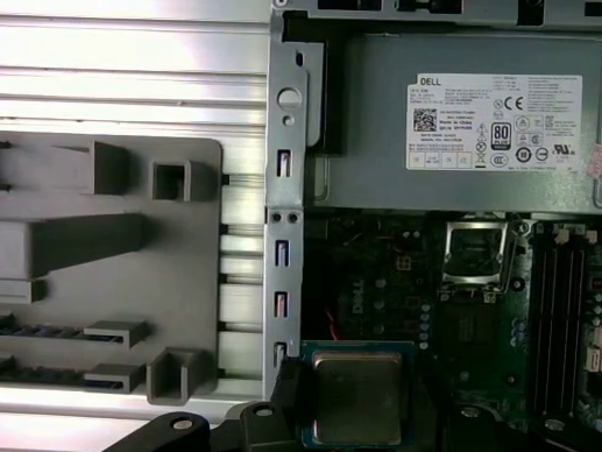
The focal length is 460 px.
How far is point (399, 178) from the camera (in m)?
0.21
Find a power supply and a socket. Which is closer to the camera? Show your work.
Power supply: pixel (468, 120), depth ≈ 20.6 cm
Socket: pixel (479, 253), depth ≈ 35.0 cm
Depths: 20.6 < 35.0
Closer to the camera: power supply
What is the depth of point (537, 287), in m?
0.35
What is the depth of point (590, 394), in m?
0.35
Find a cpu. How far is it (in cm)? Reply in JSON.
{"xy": [355, 396], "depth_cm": 15.4}
